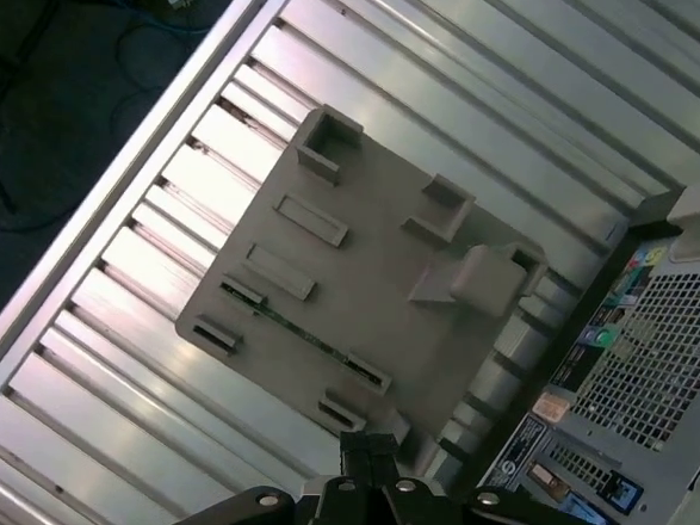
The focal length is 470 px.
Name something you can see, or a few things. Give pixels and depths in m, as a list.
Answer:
- slim dark-green stick (297, 332): 0.353 m

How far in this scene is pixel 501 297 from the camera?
22.9 centimetres

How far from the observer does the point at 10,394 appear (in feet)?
1.158

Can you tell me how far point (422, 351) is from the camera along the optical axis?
0.362m

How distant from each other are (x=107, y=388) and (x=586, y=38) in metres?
0.473

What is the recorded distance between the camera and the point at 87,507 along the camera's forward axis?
1.147 feet

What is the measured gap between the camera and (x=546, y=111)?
1.267ft

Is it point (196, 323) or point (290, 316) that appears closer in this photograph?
point (196, 323)

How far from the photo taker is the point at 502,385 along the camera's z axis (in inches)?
14.62

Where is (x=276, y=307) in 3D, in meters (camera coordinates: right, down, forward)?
(-0.056, 0.034, 0.357)

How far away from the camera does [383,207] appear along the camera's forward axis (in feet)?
1.201

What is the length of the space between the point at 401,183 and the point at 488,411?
0.624 ft

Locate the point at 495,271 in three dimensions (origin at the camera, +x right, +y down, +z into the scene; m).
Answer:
(0.070, 0.004, 0.230)

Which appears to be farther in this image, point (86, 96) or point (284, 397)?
point (86, 96)

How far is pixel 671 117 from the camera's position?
391mm

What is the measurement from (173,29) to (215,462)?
1161 mm

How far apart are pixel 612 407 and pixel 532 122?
0.739 feet

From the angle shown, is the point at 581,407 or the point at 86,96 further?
the point at 86,96
